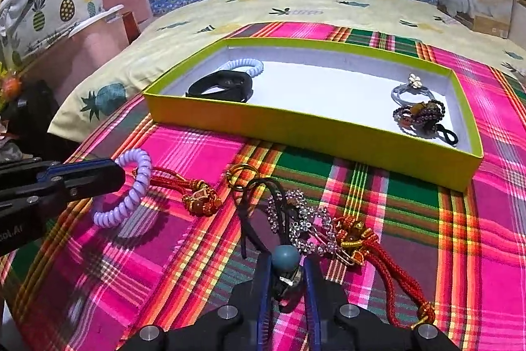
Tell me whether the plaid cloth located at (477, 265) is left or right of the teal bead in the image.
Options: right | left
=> right
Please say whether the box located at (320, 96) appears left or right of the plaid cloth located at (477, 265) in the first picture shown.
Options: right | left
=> left
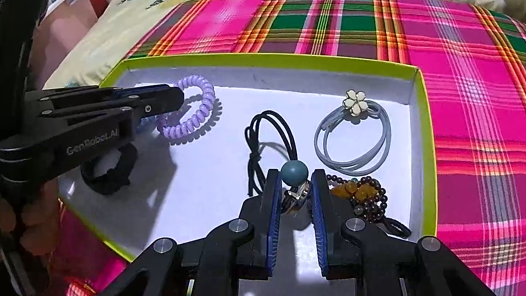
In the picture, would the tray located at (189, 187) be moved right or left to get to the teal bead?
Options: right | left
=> right
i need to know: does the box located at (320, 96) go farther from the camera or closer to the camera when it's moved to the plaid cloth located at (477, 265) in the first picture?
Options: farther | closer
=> closer
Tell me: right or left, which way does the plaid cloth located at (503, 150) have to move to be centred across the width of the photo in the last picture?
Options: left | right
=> left
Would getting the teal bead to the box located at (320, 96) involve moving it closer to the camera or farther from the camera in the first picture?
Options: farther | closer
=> farther
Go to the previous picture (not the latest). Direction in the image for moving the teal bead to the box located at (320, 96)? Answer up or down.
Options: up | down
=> up
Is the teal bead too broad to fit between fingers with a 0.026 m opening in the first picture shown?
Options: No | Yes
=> No
